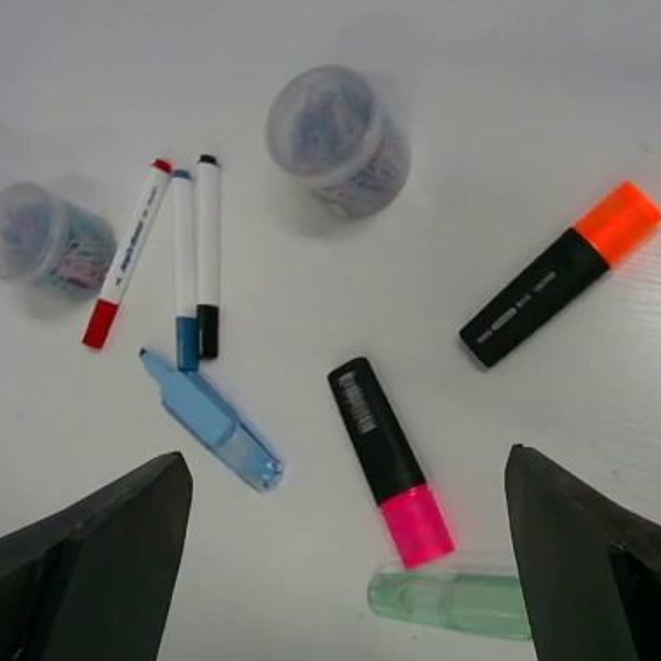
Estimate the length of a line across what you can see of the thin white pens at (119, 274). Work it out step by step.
True size: about 12.2 cm
Endpoints: (90, 346), (165, 161)
Size in the image = sqrt((165 - 90)^2 + (346 - 161)^2) = 200 px
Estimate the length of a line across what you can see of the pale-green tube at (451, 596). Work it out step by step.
True size: about 2.7 cm
Endpoints: (447, 630), (455, 571)
Size in the image = sqrt((455 - 447)^2 + (630 - 571)^2) = 60 px
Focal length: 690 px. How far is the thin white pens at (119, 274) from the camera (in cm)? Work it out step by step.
Distance = focal length * true size / size in the image = 690 * 12.2 / 200 = 42.1 cm
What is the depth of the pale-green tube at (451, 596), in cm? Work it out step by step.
Distance = focal length * true size / size in the image = 690 * 2.7 / 60 = 31.1 cm
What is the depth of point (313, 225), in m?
0.38
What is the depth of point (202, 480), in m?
0.38
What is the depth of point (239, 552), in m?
0.36
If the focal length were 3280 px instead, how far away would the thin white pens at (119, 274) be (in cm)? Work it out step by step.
Distance = focal length * true size / size in the image = 3280 * 12.2 / 200 = 200.1 cm
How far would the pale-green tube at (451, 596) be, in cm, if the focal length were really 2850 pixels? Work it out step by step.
Distance = focal length * true size / size in the image = 2850 * 2.7 / 60 = 128.3 cm
